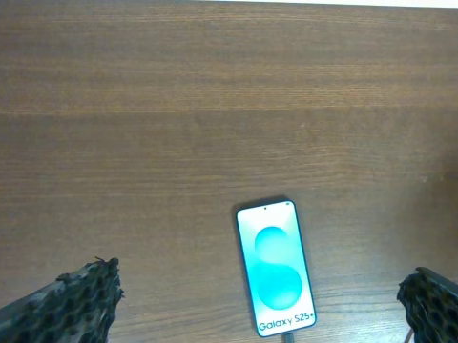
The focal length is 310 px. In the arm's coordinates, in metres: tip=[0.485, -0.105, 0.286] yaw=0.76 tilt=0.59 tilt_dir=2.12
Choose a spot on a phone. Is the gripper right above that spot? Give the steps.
Phone: at (267, 220)
Going straight down, the gripper lands at: (232, 225)
Gap right in the picture ≈ 0.043 m
Gap up in the picture ≈ 0.007 m
Picture right, in the arm's axes = (cos(yaw), sin(yaw)) = (cos(0.76), sin(0.76)) = (0.725, 0.689)
Picture up, in the arm's axes = (-sin(yaw), cos(yaw)) = (-0.689, 0.725)
Move = gap right · picture right + gap up · picture up = 0.043 · (0.725, 0.689) + 0.007 · (-0.689, 0.725) = (0.026, 0.035) m
Goal = tip + move = (0.485, -0.105) + (0.026, 0.035) = (0.511, -0.070) m
Distance to move = √(0.026² + 0.035²) = 0.044 m
Lined up (within 0.02 m)? 0.044 ≥ 0.02, so no
